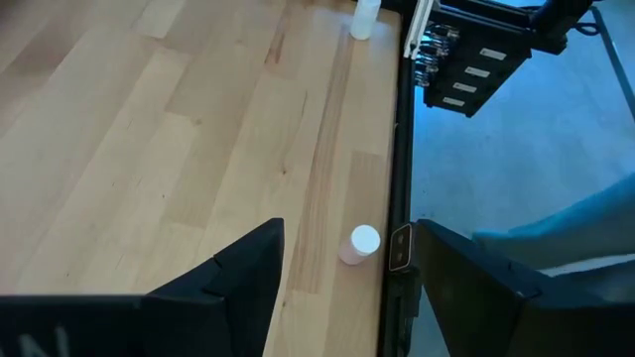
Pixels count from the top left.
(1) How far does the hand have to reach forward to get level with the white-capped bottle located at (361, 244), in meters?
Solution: 0.154m
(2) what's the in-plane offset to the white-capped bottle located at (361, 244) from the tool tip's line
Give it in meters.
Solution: right 0.026m, down 0.095m
